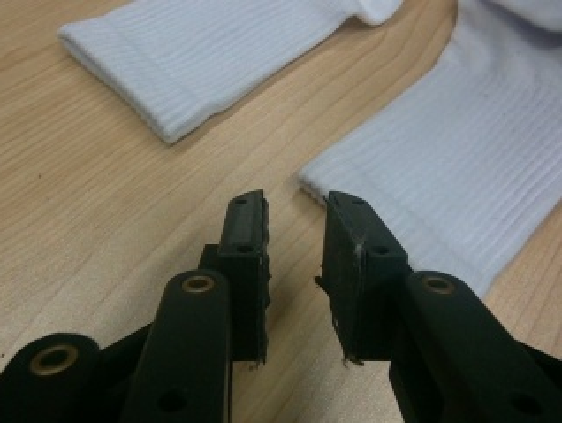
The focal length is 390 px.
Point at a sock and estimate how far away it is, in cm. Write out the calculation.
Location: (463, 163)
Opposite edges: (428, 74), (560, 197)
Size in pixels = √((560 − 428)² + (197 − 74)²) = 180 px
True size ≈ 7.1 cm
Distance from the camera = focal length × true size / size in pixels = 390 × 7.1 / 180 = 15.4 cm
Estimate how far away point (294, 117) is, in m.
0.154
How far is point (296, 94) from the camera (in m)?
0.159
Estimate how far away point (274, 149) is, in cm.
14.7
